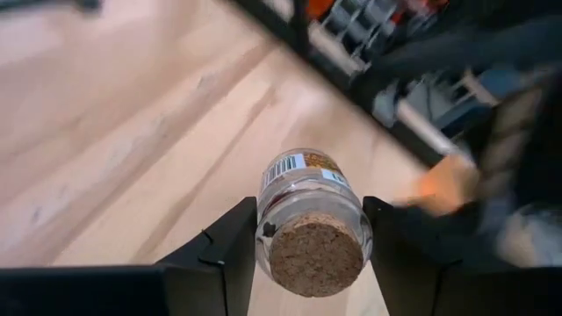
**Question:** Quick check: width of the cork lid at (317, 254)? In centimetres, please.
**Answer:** About 3 cm.

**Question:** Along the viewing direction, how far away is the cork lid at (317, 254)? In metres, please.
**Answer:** Maybe 0.08 m.

